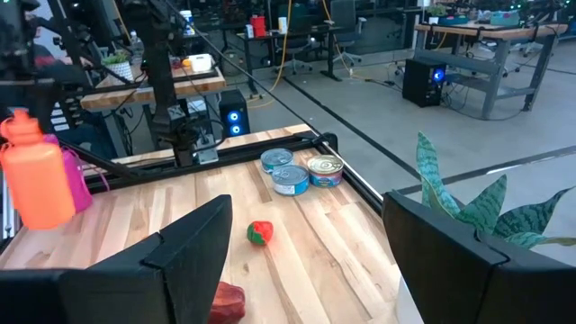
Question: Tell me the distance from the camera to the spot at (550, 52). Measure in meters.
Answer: 2.93

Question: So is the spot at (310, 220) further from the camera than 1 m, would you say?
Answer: nope

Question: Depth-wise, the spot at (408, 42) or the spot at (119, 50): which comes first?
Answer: spot at (119, 50)

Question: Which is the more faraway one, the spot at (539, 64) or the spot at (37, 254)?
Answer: spot at (539, 64)

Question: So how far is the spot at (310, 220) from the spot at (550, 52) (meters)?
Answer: 3.71

